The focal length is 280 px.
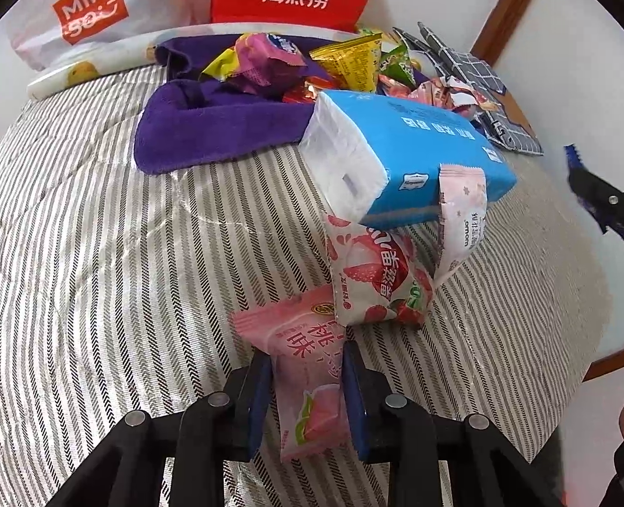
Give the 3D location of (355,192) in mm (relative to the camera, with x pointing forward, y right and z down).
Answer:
(150, 24, -34)

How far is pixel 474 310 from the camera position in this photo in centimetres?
16.7

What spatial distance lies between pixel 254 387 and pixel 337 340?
0.040m

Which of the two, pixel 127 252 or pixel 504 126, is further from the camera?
pixel 504 126

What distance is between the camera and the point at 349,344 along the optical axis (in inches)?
4.12

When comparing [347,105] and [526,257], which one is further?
[526,257]

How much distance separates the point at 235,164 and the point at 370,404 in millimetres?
166

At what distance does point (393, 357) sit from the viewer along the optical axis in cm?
13.7

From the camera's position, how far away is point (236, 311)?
0.424 ft

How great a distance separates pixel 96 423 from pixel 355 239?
160 mm

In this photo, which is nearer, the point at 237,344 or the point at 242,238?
the point at 237,344

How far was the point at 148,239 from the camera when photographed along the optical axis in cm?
13.8

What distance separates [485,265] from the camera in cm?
19.3

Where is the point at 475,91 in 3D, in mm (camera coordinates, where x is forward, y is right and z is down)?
(215, 168, -171)

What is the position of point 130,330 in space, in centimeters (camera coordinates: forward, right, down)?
(11.0, -8.8, 3.6)

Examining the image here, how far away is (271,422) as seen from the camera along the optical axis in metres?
0.106

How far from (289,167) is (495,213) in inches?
8.40

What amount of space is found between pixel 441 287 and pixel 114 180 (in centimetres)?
23.5

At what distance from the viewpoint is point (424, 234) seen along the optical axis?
0.623 ft

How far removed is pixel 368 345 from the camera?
0.137 meters

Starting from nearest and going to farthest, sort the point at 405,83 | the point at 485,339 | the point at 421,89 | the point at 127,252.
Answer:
the point at 127,252, the point at 485,339, the point at 421,89, the point at 405,83

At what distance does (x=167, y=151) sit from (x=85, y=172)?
7.5 centimetres

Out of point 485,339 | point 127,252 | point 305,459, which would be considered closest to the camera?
point 305,459
